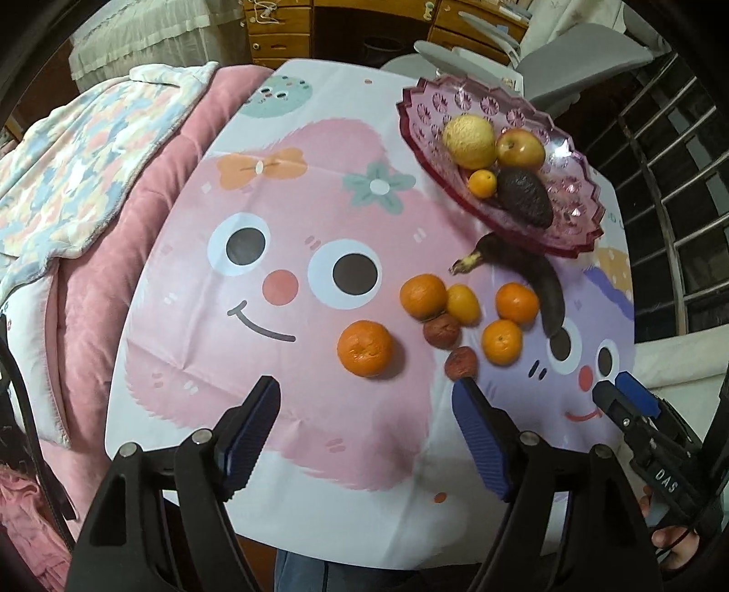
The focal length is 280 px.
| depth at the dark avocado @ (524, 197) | 9.8 in. |
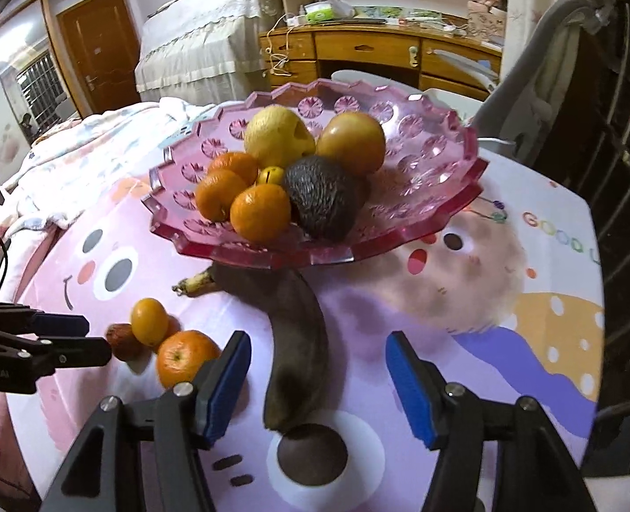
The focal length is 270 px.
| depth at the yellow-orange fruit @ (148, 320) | 6.4 in. |
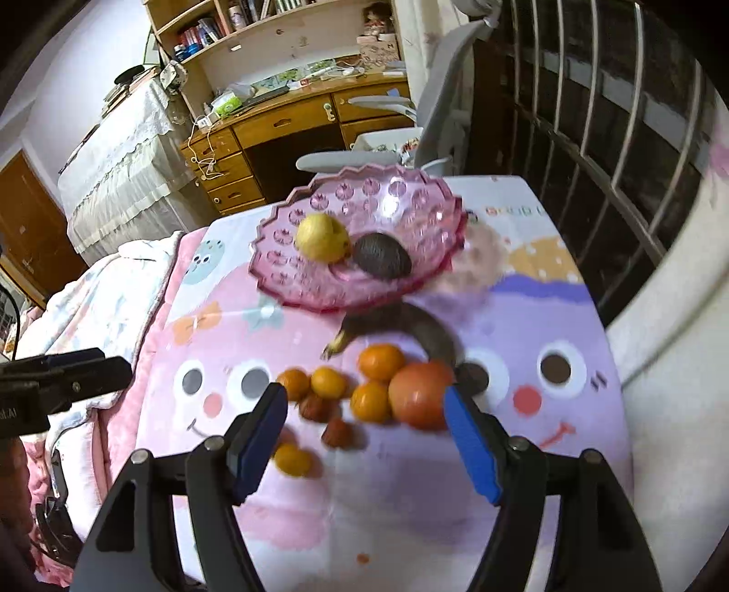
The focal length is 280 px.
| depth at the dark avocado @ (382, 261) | 12.1 in. |
